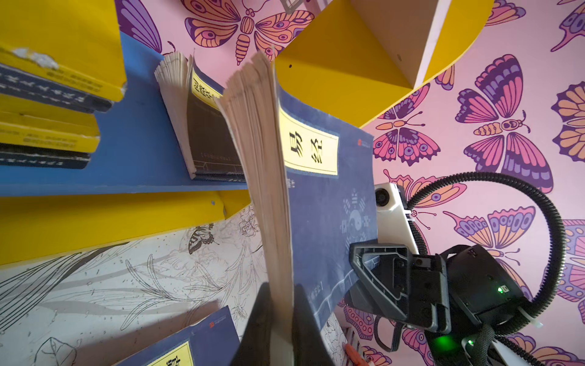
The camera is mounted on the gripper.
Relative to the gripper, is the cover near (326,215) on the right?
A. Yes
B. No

A

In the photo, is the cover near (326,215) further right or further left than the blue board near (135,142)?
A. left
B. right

B

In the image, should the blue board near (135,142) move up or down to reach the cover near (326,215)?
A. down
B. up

A

